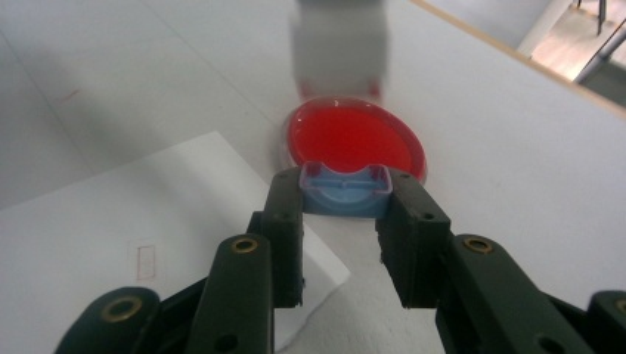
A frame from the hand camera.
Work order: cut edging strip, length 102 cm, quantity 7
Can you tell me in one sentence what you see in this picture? Black gripper jaws hold a small bluish, see-through piece over a pale table, with a round red dish, a sheet of white paper and a blurry pale object nearby.
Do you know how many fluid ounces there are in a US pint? There are 16 US fluid ounces in a US pint.
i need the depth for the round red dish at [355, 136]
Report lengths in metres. 0.176 metres
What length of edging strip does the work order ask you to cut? 102 cm
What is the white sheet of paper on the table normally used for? Writing, drawing or printing on
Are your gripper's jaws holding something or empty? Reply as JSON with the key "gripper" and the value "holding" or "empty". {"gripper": "holding"}
